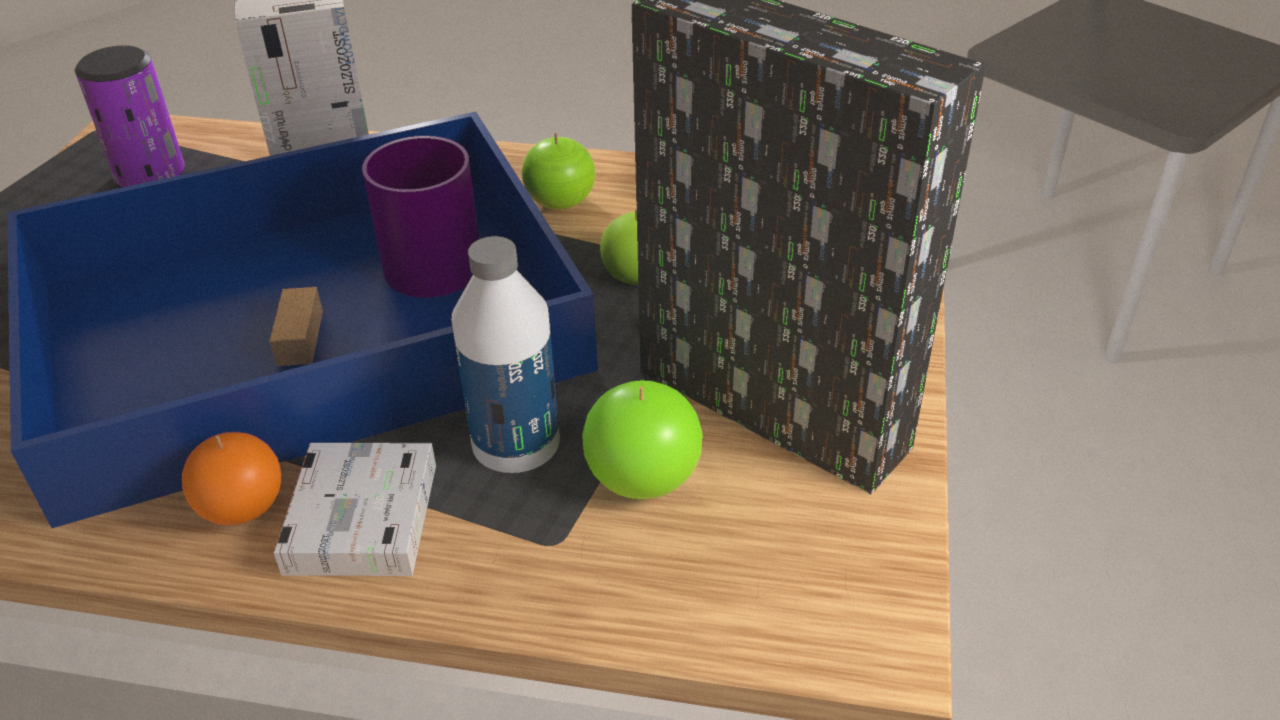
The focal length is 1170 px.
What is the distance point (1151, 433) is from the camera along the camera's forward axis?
1958 mm

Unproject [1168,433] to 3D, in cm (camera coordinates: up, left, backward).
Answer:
(-12.3, -88.7, -195.8)

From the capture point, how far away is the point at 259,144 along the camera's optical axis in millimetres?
1179

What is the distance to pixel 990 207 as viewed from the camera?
2.478 meters

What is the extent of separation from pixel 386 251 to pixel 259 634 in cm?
34.0

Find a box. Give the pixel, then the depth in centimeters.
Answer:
[796, 220], 71.3 centimeters

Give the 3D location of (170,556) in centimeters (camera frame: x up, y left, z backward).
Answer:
(-13.1, 31.2, -77.5)

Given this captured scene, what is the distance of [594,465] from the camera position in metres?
0.777

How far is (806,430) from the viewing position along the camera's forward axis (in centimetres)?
81.2

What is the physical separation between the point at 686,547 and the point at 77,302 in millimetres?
572

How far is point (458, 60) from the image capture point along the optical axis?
3040mm

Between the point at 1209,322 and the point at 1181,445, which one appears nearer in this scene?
the point at 1181,445

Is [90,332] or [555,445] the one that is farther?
[90,332]

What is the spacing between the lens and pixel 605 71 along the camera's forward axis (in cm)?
297.8

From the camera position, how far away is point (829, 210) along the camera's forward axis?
0.692 m

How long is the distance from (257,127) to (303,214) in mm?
206

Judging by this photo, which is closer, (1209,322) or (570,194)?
(570,194)

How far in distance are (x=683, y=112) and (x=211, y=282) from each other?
48.7cm
